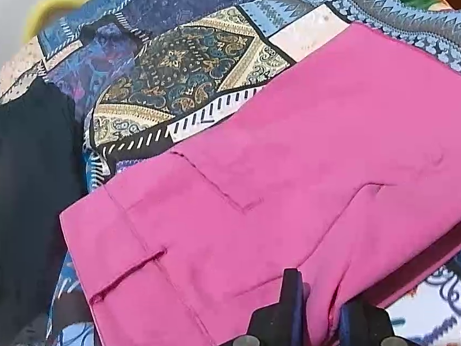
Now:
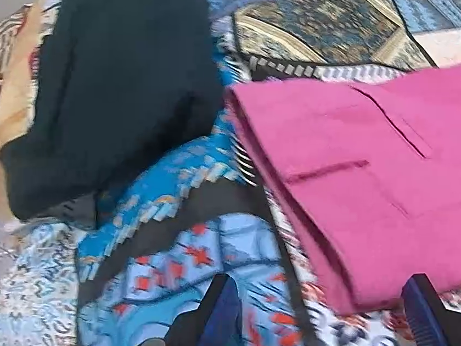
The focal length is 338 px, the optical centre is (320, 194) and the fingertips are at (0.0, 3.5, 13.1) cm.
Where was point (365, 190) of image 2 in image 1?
[159, 288]
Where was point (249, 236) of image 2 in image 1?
[77, 343]
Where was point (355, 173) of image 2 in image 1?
[150, 270]
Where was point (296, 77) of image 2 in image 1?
[146, 148]
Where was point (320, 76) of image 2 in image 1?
[169, 135]
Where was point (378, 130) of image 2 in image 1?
[191, 196]
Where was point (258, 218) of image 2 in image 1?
[83, 324]
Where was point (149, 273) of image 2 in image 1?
out of view
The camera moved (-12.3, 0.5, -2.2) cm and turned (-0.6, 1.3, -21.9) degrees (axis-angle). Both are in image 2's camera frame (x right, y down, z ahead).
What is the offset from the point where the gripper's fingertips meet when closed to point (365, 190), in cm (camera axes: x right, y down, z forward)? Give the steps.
Same point in image 1: (159, 288)
Lens distortion: too large to triangulate
Depth by eye: about 17.3 cm
Right of the camera = (x - centre x) * depth / focal length = (365 - 320) * 17.3 / 338 = 2.3 cm
Down from the camera = (y - centre y) * depth / focal length = (190 - 194) * 17.3 / 338 = -0.2 cm
Offset = (right, down, depth) - fingertips = (2.3, -0.2, 17.3) - (0.0, 3.5, 13.1) = (2.3, -3.7, 4.2) cm
If I closed now, would that point be between the fingertips? no
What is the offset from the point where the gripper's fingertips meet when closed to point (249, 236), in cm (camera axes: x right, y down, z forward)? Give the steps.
Same point in image 1: (77, 343)
Lens distortion: too large to triangulate
Depth by eye: about 15.5 cm
Right of the camera = (x - centre x) * depth / focal length = (249 - 320) * 15.5 / 338 = -3.3 cm
Down from the camera = (y - centre y) * depth / focal length = (236 - 194) * 15.5 / 338 = 1.9 cm
Offset = (right, down, depth) - fingertips = (-3.3, 1.9, 15.5) - (0.0, 3.5, 13.1) = (-3.3, -1.6, 2.4) cm
If I closed now, would that point be between the fingertips? no
